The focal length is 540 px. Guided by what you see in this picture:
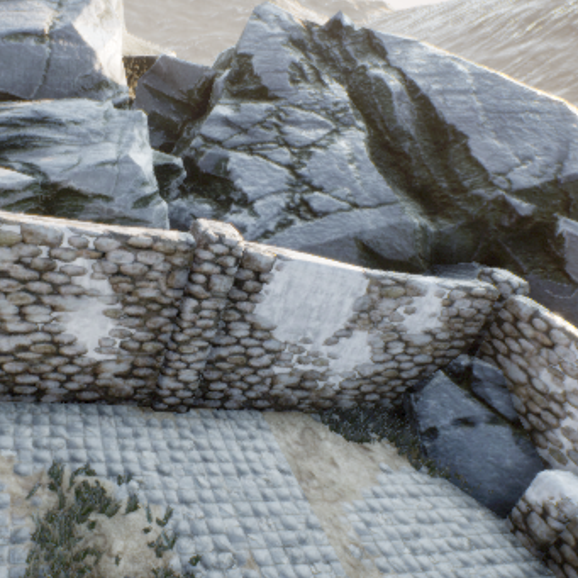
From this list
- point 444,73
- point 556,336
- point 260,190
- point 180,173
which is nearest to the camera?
point 556,336

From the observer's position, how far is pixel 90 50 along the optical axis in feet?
48.0

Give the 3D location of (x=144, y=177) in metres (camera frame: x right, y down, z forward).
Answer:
(-3.21, -2.48, 11.51)

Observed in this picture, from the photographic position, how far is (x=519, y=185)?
523 inches

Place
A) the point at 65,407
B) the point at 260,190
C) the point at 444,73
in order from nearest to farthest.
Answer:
the point at 65,407 → the point at 260,190 → the point at 444,73

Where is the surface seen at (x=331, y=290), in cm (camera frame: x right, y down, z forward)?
(63, 1, 926)

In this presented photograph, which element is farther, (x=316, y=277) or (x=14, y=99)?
(x=14, y=99)

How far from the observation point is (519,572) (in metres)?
8.81

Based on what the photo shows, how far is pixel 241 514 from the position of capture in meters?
7.65

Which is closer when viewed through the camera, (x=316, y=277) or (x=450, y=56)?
(x=316, y=277)

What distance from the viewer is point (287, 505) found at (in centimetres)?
814

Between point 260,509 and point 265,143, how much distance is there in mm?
8997

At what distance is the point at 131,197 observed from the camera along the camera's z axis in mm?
11133

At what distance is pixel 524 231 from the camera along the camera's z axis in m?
13.2

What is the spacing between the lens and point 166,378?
861cm

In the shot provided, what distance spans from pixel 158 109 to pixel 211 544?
1541 centimetres

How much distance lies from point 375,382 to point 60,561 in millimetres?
6587

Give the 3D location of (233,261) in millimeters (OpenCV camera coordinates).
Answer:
(-882, -418, 8034)

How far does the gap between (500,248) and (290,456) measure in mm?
7261

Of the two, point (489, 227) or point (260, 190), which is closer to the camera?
point (260, 190)

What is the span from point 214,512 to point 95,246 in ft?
13.2

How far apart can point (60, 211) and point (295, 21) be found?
11.4 meters

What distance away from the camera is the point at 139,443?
26.5 feet
